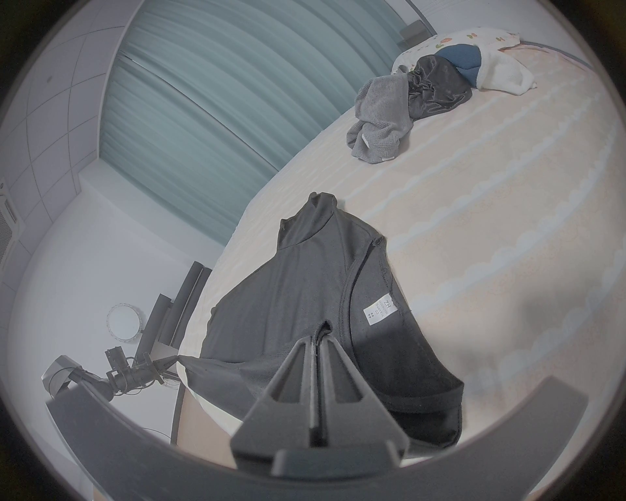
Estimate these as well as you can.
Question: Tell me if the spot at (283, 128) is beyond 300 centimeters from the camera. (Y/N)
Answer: N

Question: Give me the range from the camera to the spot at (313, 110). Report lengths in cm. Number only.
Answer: 107.8

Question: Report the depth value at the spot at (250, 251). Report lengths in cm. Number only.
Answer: 58.5

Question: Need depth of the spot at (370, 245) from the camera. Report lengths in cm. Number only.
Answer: 20.6

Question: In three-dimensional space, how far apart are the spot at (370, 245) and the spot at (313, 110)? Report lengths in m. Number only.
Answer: 1.379

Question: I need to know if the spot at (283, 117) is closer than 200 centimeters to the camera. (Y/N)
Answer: Y

